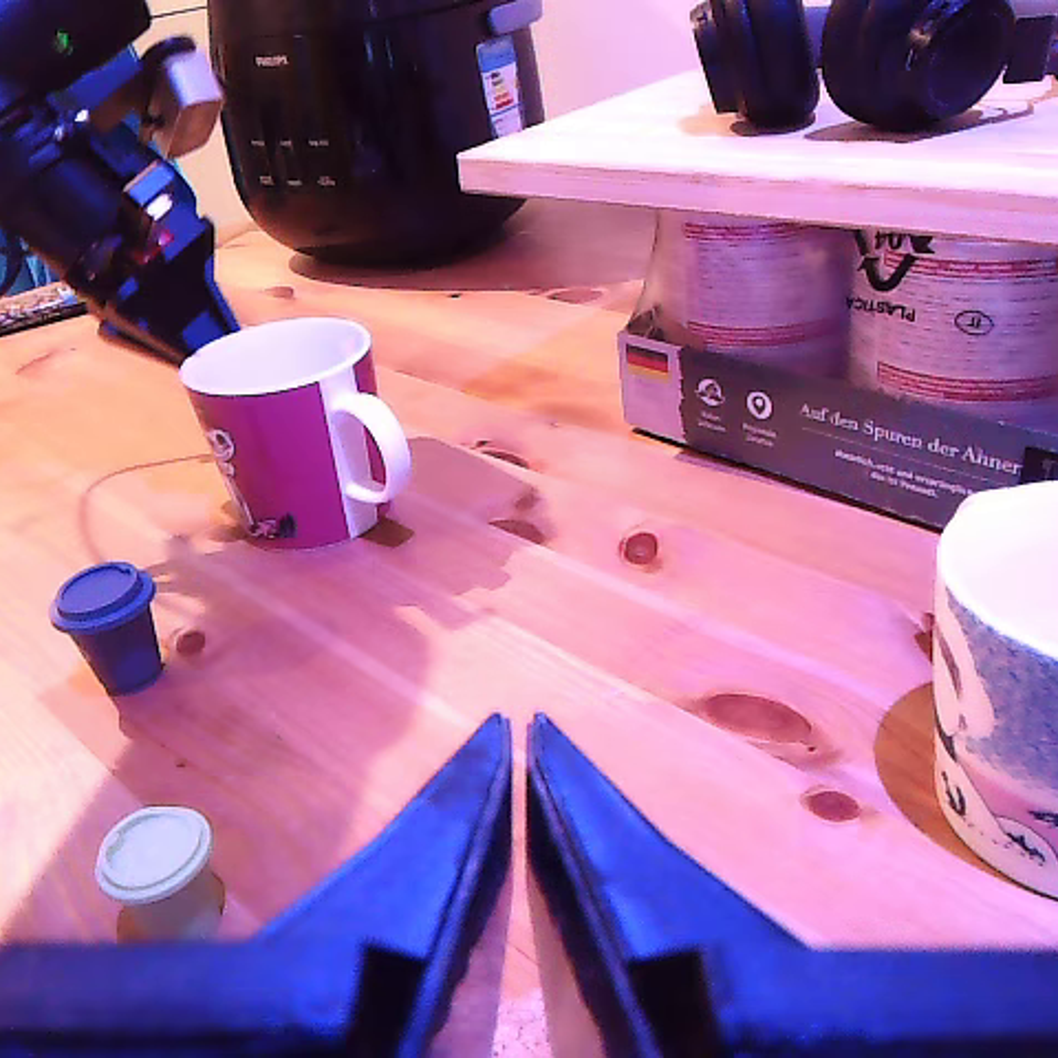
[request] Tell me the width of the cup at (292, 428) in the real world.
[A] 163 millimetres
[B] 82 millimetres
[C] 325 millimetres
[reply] B
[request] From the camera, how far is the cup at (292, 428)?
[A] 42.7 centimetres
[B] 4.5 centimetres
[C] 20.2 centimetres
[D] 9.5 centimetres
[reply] A
